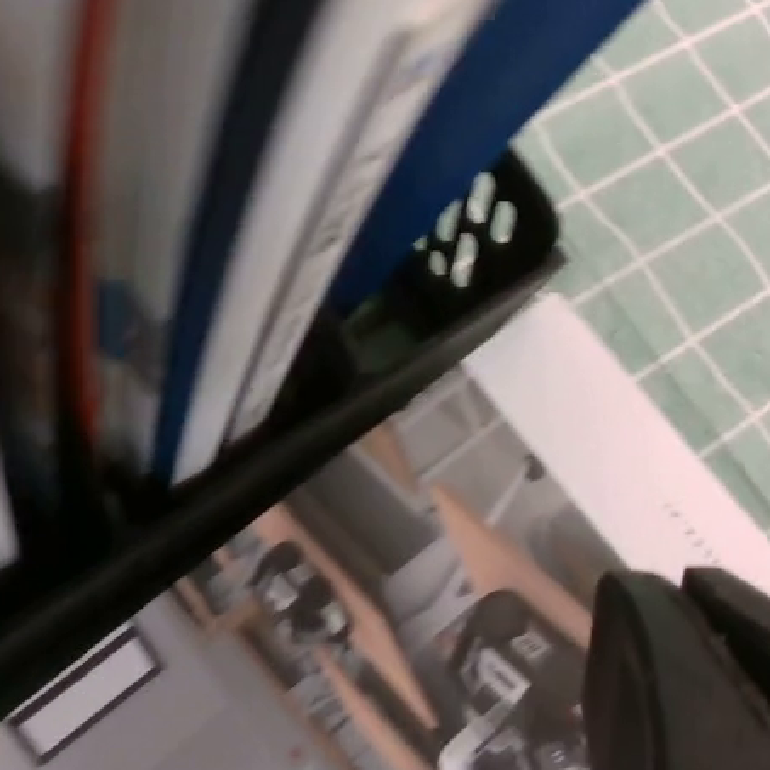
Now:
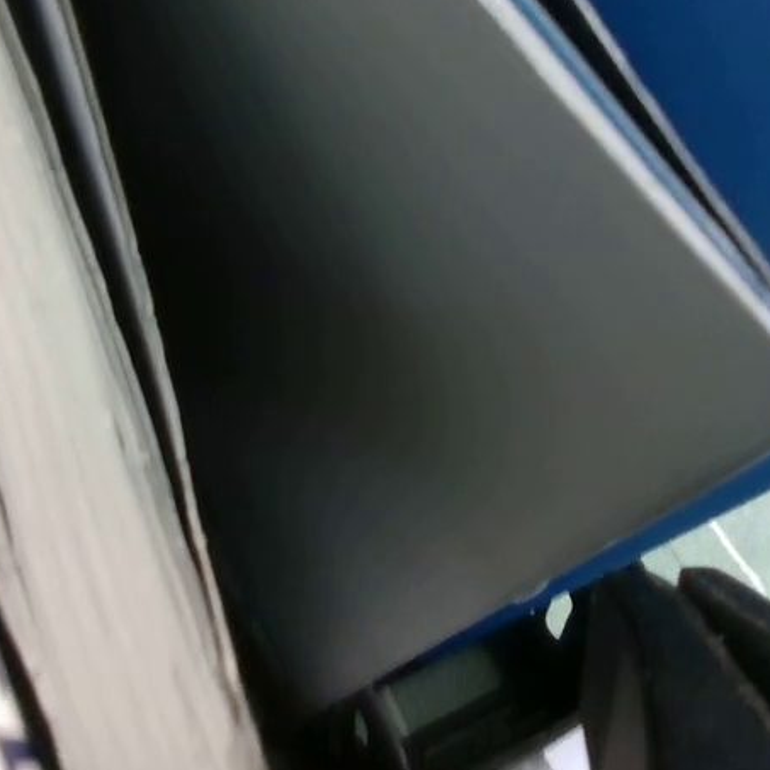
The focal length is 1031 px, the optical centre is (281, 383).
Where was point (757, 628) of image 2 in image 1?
on the gripper
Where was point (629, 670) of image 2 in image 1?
on the gripper
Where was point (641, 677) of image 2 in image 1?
on the gripper
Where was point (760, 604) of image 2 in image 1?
on the gripper
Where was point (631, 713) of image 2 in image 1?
on the gripper
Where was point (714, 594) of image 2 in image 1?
on the gripper
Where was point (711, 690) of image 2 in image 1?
on the gripper
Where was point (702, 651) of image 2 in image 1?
on the gripper
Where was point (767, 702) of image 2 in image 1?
on the gripper
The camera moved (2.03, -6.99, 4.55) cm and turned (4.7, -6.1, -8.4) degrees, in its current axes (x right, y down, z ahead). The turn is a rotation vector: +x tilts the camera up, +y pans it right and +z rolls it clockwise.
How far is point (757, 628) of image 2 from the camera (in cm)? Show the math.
In image 1: it moves with the camera, so can't triangulate
Estimated depth ≈ 9.8 cm
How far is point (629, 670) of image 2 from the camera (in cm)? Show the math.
In image 1: it moves with the camera, so can't triangulate
Estimated depth ≈ 9.9 cm
